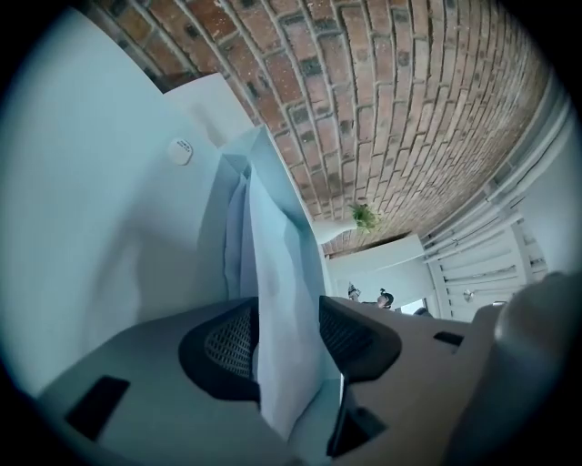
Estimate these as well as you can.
**Question:** Find the depth of pixel 399,188. Give it in centimetres.
**Answer:** 63.6

**Question:** Could you tell me how far apart pixel 296,168 and the round snap stud at pixel 180,152 really are? Give it in centimetres.
**Answer:** 41.2

**Question:** How far away from the viewer does pixel 373,244 sit? Give it in centimetres.
**Answer:** 171.2

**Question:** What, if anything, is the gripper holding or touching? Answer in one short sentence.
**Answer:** The gripper has a thin, white, sheet-like material between its fingers, though it isn't clear whether it is gripped firmly.

**Question:** For this image, is the camera closer to the round snap stud at pixel 180,152 or not, when compared with pixel 296,168? (yes/no)
**Answer:** Yes.

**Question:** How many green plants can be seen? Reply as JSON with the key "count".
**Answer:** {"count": 1}

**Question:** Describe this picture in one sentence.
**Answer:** A wide-angle, tilted view from a gripper shows a pale surface with some thin white material, beside a brick wall in a room with white fittings and a bit of greenery.

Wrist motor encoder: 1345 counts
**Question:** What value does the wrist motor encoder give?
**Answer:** 1345 counts

